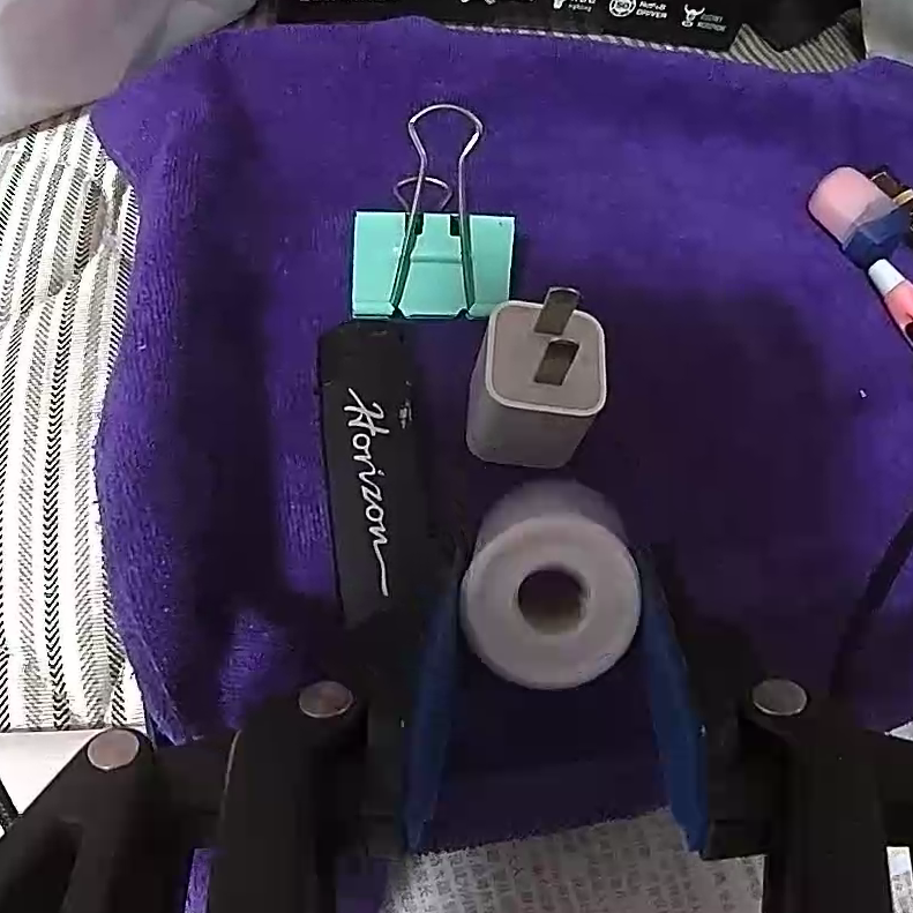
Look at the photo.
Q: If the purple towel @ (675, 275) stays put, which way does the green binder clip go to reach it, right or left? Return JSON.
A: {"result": "right"}
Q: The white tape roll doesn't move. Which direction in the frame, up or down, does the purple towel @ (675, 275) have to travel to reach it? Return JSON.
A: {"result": "down"}
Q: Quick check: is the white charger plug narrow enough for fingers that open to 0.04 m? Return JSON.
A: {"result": true}
